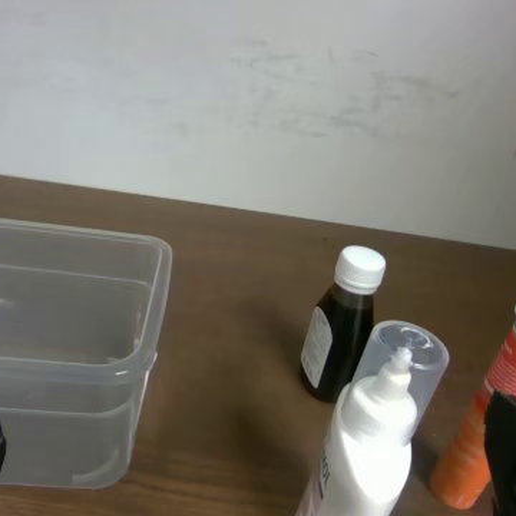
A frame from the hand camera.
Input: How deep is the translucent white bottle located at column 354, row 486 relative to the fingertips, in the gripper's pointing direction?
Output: 5.1 cm.
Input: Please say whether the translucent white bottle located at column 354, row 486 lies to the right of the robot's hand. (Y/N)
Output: Y.
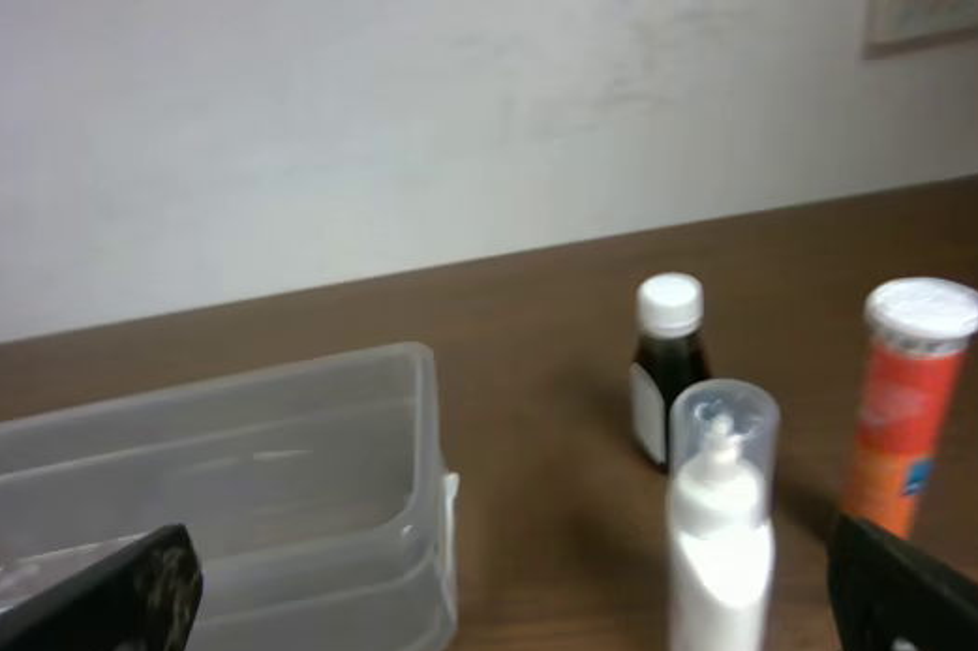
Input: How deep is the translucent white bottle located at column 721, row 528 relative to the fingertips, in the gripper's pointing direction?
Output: 7.1 cm.
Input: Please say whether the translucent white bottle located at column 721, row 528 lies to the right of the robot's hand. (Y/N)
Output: Y.
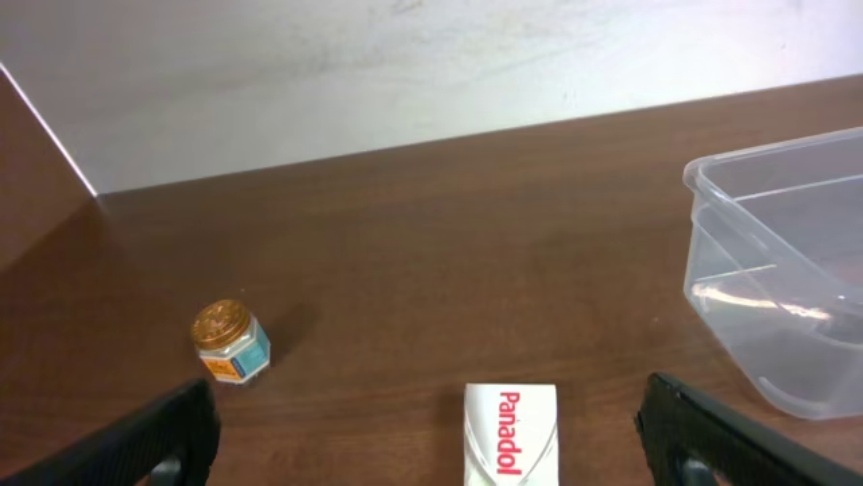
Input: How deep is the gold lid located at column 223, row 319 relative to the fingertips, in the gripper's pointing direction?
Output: 17.1 cm.
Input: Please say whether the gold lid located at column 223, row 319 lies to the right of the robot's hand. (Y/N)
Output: N.
